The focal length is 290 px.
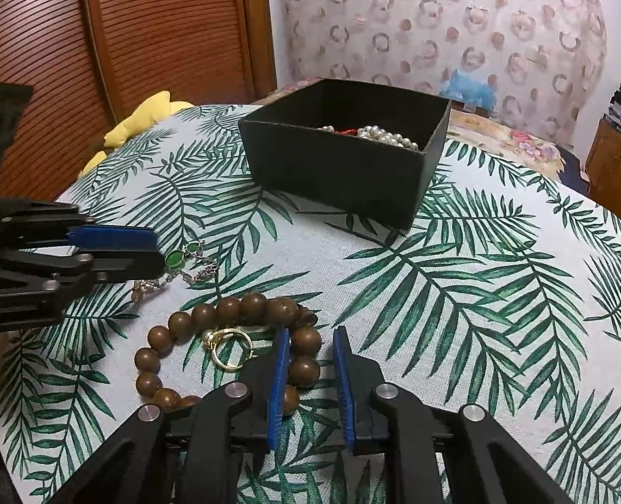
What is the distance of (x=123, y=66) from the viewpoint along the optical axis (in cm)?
64.1

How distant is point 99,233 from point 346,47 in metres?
2.193

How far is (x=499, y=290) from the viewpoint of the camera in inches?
5.46

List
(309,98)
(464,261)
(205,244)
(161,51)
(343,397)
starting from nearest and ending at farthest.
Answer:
(343,397), (464,261), (205,244), (309,98), (161,51)

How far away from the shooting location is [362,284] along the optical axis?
5.94 inches

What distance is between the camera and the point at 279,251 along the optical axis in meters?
0.171

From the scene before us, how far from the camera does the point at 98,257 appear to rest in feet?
0.382

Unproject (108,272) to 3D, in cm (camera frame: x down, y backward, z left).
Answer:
(0.9, -11.5, 9.9)

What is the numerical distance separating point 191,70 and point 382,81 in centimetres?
141.0

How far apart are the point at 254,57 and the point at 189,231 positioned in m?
1.373

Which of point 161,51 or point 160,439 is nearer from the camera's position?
point 160,439

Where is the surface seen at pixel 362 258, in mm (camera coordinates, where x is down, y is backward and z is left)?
(3, -163, -30)

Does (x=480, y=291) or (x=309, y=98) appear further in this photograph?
(x=309, y=98)

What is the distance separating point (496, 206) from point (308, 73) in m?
2.280

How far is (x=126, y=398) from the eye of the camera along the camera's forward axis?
111mm

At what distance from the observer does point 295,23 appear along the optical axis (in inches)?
66.42

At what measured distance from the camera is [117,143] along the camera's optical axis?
55.0 centimetres

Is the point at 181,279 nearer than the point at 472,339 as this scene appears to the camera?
No

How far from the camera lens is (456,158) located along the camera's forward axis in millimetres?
238

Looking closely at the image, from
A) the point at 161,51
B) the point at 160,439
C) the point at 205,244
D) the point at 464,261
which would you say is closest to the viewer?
the point at 160,439

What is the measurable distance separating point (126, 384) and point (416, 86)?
2.157 m

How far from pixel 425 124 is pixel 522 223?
0.396 feet

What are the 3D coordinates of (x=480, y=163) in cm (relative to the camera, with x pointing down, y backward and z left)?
(-8.9, -23.3, -16.5)
